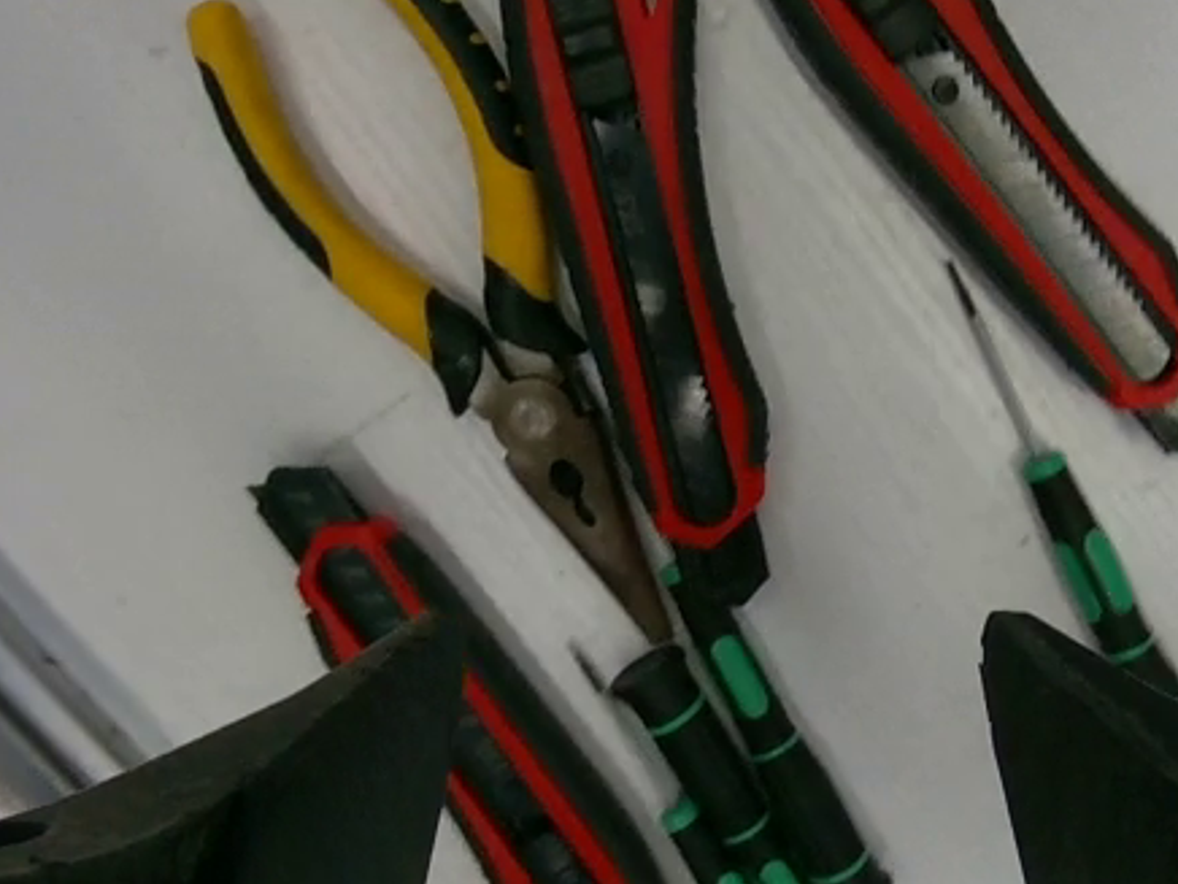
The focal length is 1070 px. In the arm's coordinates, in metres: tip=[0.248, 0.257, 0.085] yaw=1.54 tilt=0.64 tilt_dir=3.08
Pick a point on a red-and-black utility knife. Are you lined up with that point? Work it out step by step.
Red-and-black utility knife: at (568, 866)
Where the gripper would land, going straight down: (715, 502)
Error right in the picture ≈ -0.035 m
Error up in the picture ≈ -0.086 m
Picture right, in the arm's axes = (cos(yaw), sin(yaw)) = (cos(1.54), sin(1.54)) = (0.031, 1.000)
Picture up, in the arm's axes = (-sin(yaw), cos(yaw)) = (-1.000, 0.031)
Move = error right × picture right + error up × picture up = -0.035 × (0.031, 1.000) + (-0.086) × (-1.000, 0.031) = (0.085, -0.038) m
Goal = tip + move = (0.248, 0.257) + (0.085, -0.038) = (0.333, 0.219) m
Distance to move = √(0.085² + (-0.038)²) = 0.093 m
Lined up (within 0.02 m)? 0.093 ≥ 0.02, so no
